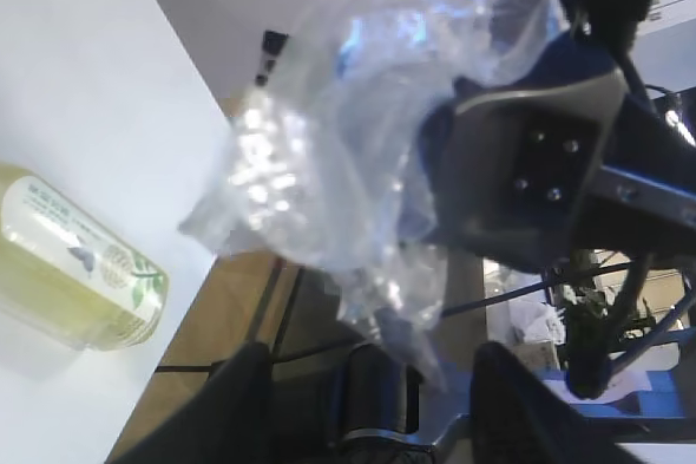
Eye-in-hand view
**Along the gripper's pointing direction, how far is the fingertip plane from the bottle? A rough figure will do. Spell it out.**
twenty centimetres

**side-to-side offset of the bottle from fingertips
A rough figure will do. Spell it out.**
left eighteen centimetres

